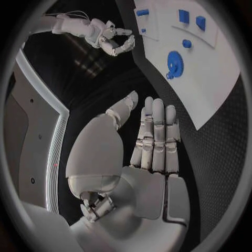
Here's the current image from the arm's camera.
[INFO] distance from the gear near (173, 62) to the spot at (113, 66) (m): 1.29
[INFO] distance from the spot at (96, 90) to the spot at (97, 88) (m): 0.04
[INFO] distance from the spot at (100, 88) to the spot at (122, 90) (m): 0.58
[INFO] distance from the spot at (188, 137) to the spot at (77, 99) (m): 2.03
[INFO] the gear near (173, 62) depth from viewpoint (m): 0.14
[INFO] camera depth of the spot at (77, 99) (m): 1.48
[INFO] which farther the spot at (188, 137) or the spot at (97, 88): spot at (97, 88)
